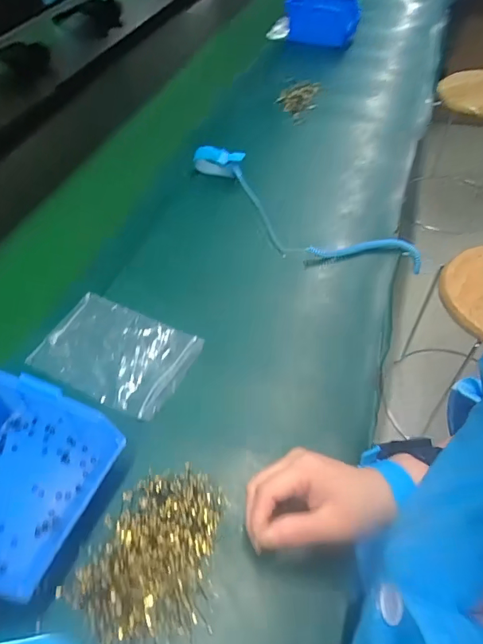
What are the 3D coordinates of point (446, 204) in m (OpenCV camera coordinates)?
(0.837, -0.481, 1.792)

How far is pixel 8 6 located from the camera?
1.051 meters

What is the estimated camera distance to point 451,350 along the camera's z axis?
1278 millimetres

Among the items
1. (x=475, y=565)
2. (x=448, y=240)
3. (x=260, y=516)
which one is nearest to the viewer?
(x=475, y=565)

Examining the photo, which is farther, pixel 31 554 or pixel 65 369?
pixel 65 369

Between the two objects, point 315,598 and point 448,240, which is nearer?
point 315,598

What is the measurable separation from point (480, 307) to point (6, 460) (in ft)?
2.669

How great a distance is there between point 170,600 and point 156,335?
23.7 cm

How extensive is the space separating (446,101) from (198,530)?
1.497 m

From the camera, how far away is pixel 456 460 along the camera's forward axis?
0.280 m

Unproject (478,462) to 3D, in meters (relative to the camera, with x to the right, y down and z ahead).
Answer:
(0.140, 0.083, 0.259)

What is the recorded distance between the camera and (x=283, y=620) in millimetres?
321

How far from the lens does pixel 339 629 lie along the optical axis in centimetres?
32.3

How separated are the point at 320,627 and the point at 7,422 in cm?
30.9

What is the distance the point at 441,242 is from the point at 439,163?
0.317m

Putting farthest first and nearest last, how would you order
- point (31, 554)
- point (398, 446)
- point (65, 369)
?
point (65, 369)
point (398, 446)
point (31, 554)

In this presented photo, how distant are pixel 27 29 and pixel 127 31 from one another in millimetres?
227

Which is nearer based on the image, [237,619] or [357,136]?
[237,619]

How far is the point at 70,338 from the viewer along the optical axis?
17.78 inches

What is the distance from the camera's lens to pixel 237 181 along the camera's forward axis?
1.986ft

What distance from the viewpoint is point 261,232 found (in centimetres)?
56.8

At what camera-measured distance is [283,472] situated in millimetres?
312

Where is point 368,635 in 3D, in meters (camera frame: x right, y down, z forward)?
(0.072, 0.177, 0.248)
